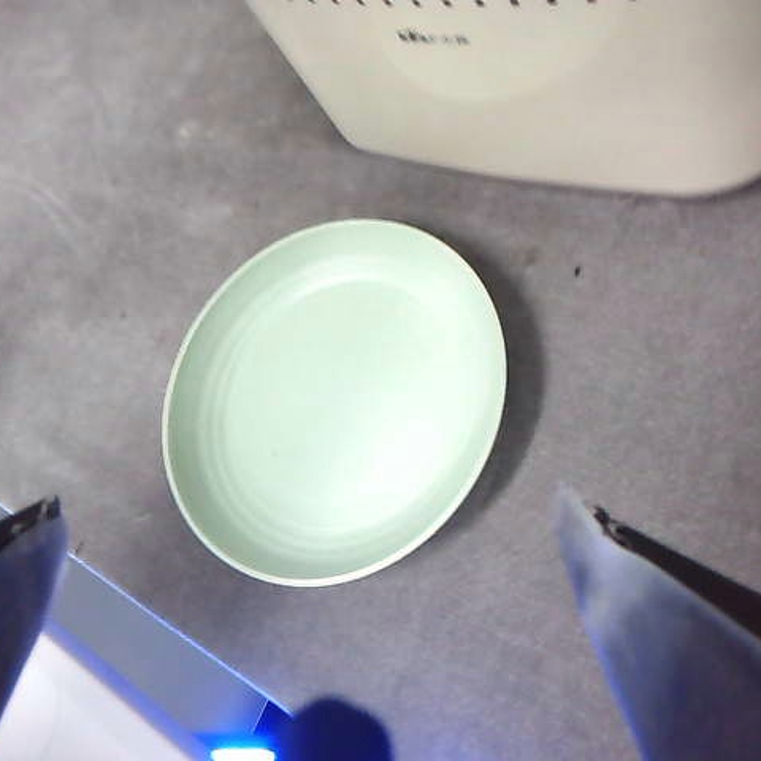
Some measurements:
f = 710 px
<question>To centre the toaster in a zoomed-in view, which direction should the image itself be dragged, left or right?</question>
<answer>left</answer>
<question>Which way should the gripper drift, right or left, to bump into the toaster?</question>
<answer>right</answer>
